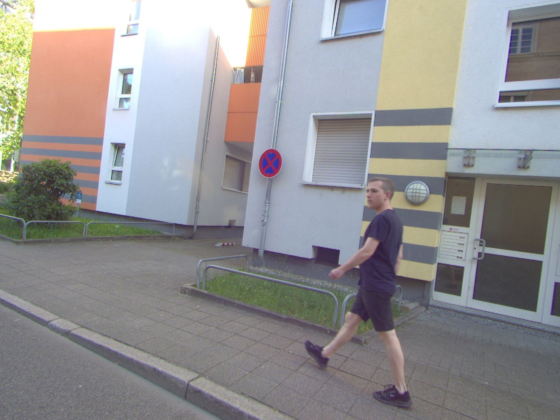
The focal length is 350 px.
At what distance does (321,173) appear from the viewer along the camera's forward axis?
713 cm

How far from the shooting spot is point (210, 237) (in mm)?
13377

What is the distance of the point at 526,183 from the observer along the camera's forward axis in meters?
5.59

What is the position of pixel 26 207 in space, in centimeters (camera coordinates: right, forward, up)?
(-677, 908, 5)

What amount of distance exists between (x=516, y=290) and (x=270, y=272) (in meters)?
4.25

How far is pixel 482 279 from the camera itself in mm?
5756

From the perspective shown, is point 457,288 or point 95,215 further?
point 95,215

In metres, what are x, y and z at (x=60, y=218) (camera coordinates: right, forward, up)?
(-6.03, 9.37, -0.24)

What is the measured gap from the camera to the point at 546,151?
5164 mm

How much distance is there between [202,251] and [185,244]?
1530mm

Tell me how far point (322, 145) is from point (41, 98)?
48.0 ft

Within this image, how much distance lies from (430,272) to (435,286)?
491 millimetres

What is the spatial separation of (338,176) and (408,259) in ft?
13.3

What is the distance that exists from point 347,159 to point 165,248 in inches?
220

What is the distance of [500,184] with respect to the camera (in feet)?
18.8

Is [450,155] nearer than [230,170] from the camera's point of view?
Yes

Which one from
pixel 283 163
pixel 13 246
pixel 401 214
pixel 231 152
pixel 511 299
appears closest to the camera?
pixel 401 214

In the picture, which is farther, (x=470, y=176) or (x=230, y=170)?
(x=230, y=170)

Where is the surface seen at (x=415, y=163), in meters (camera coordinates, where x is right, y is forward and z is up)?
(2.31, 5.97, 0.75)

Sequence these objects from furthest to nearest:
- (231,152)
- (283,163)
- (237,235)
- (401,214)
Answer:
(237,235), (231,152), (283,163), (401,214)

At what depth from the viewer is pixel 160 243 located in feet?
34.3

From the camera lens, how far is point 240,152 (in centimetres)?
1450

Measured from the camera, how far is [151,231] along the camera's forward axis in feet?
37.0
